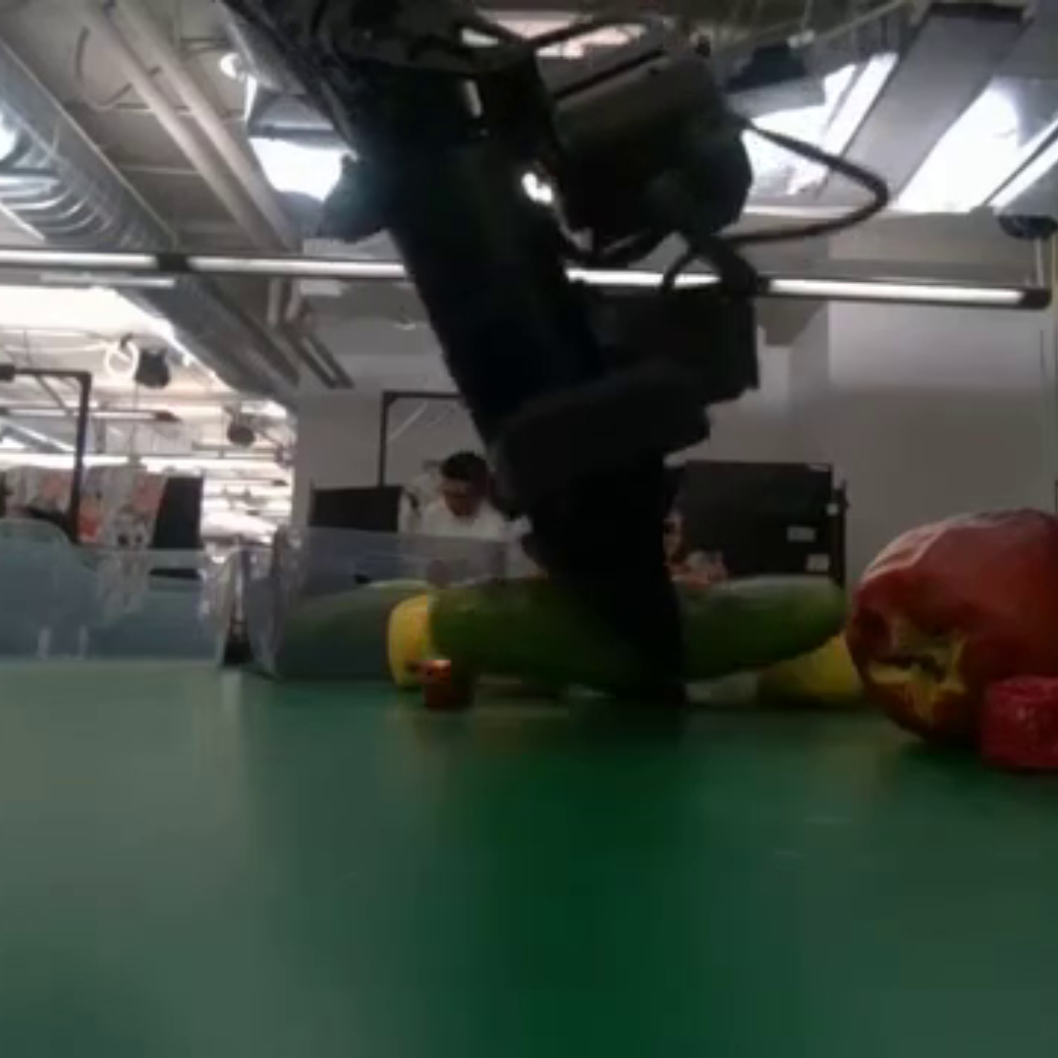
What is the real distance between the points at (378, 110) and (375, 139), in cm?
2.5
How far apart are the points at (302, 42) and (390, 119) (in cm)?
4.0
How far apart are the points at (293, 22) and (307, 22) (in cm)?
0.5
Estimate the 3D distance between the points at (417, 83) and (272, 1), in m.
0.064
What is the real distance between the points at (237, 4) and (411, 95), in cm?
10.4
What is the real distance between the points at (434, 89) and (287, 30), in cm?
5.8
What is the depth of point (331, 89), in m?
0.360
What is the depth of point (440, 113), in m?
0.360
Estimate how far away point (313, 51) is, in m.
0.346
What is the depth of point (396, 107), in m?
0.347
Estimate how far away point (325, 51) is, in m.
0.345
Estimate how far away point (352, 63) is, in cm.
34.4
